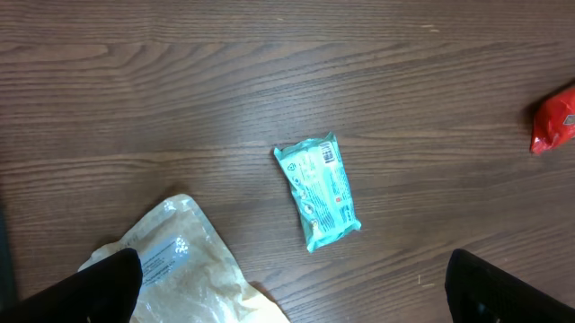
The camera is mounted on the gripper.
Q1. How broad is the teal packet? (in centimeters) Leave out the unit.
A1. 7.2

